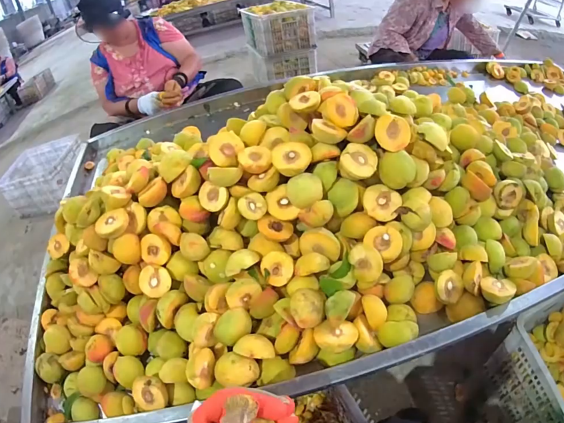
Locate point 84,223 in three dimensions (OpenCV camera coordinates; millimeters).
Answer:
(-386, 11, 617)

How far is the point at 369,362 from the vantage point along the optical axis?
476 mm

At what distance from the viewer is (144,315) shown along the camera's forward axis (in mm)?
573

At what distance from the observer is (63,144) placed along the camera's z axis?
1698 millimetres

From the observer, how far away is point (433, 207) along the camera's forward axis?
0.578 metres

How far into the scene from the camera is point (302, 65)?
2.030m

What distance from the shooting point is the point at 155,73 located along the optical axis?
1.316 metres

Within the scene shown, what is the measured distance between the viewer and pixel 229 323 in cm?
53.0

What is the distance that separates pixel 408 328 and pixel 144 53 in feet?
4.501

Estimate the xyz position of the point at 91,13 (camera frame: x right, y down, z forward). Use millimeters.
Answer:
(-683, -756, 1009)

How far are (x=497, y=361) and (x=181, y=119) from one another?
123.3 centimetres

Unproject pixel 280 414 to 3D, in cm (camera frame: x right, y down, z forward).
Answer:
(-0.2, 21.0, 32.5)

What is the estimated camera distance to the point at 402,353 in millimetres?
483

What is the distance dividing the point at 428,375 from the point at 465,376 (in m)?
0.110

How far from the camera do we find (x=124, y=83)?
1.294 m

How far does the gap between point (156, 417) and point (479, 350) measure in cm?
88.0
